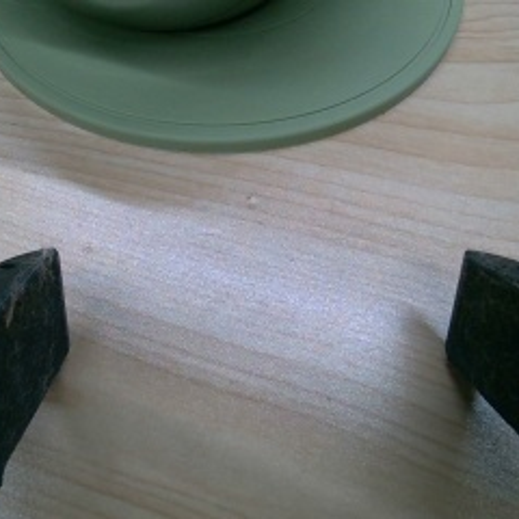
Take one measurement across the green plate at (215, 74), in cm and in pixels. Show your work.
Real span: about 12.2 cm
Edges: (5, 76), (427, 76)
Span in pixels = 427 - 5 = 422 px
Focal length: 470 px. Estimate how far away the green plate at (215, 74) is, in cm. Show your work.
Depth = focal length * real span / span in pixels = 470 * 12.2 / 422 = 13.6 cm
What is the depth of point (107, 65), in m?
0.135
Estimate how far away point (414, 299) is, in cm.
10.7
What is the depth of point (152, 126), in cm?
12.5
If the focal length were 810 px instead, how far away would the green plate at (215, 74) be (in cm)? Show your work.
Depth = focal length * real span / span in pixels = 810 * 12.2 / 422 = 23.4 cm
